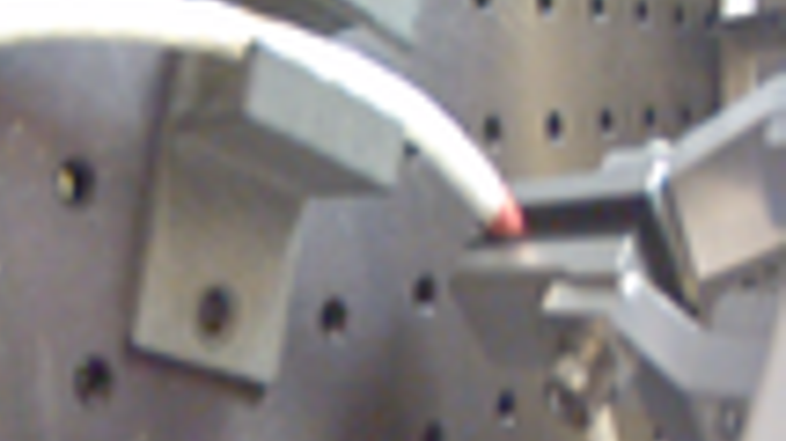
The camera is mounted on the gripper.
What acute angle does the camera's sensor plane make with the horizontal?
Roughly 41 degrees.

